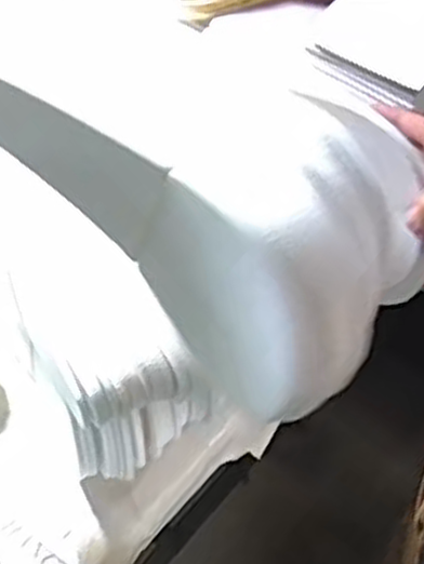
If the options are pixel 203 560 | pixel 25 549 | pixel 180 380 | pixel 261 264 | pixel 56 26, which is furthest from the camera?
pixel 203 560

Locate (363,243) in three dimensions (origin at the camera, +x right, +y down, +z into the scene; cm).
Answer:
(7.9, -2.0, 45.2)

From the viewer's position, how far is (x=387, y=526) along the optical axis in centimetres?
148.9

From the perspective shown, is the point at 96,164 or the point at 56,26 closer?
the point at 96,164

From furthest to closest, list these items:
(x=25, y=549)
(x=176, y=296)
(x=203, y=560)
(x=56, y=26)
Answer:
1. (x=203, y=560)
2. (x=56, y=26)
3. (x=25, y=549)
4. (x=176, y=296)

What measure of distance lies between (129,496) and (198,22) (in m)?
0.373

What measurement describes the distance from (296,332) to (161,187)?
9.7cm

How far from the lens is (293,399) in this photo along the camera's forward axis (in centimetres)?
42.1

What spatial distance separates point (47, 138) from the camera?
44.2cm

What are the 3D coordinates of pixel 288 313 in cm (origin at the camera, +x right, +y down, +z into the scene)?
(3.5, 1.5, 40.1)

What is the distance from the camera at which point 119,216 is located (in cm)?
44.5

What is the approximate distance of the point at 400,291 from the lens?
49.9 cm

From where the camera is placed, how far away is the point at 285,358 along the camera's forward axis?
1.350 ft

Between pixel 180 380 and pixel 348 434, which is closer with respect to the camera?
pixel 180 380

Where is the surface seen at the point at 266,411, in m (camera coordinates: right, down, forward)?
(0.028, 0.066, 0.431)

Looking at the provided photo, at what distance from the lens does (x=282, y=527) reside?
148.6 cm

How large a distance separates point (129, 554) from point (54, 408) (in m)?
0.126

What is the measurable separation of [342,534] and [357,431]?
0.182 meters

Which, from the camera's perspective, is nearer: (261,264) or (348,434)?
(261,264)

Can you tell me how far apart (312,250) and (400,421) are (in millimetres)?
1129

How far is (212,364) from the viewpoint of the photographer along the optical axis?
0.442 m

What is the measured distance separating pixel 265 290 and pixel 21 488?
297mm

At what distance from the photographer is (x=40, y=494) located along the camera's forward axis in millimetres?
601
